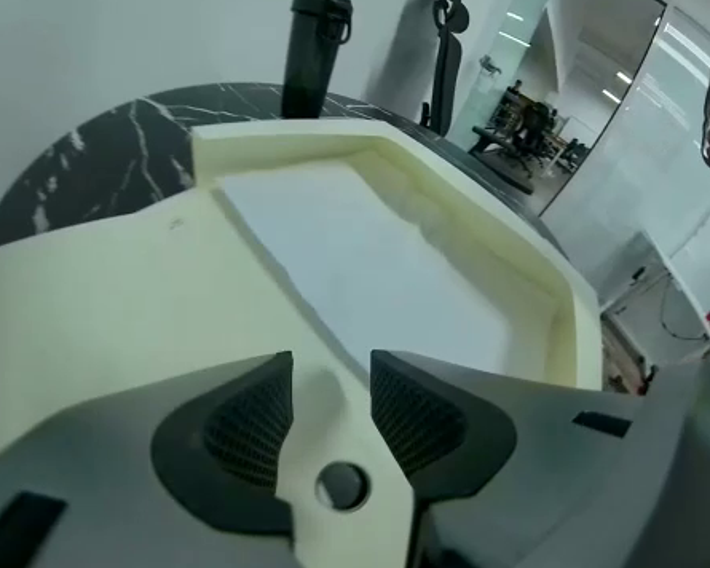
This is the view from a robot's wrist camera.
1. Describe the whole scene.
A gripper with two dark, textured fingers reaches toward a pale yellow, shallow box-like object with a flat white piece lying in it. Behind it are a dark cylindrical container and a plain wall. Glass panels at the right give a view of an office area with chairs and ceiling lights.
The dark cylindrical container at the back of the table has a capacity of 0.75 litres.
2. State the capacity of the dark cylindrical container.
The dark cylindrical container has a capacity of 0.75 litres.
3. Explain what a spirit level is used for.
A spirit level is used to check whether a surface is perfectly horizontal or vertical.
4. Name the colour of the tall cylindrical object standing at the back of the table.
Black
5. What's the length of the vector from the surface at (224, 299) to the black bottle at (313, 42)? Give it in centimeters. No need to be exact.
approximately 35 centimeters
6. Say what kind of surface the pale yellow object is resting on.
A black, marble-patterned tabletop
